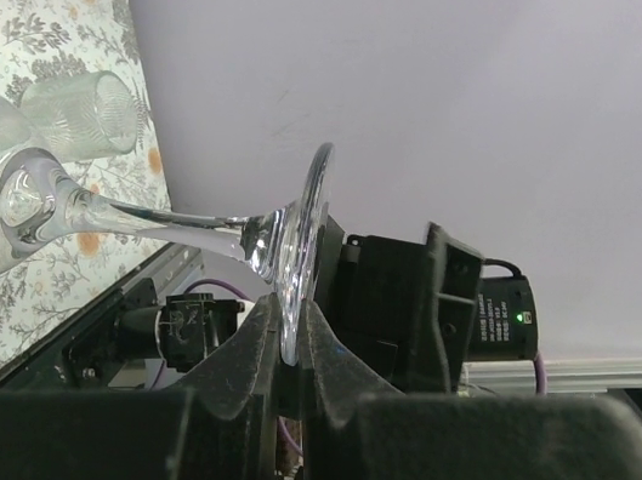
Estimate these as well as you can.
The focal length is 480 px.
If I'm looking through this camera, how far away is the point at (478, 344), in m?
Approx. 0.292 metres
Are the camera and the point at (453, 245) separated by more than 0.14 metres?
Yes
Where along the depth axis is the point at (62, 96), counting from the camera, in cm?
Approx. 36.0 centimetres
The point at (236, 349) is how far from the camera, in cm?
Approx. 9.6 centimetres
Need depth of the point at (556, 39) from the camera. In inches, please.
Approx. 25.2 inches
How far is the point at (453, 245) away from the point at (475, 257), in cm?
Approx. 2.8 centimetres
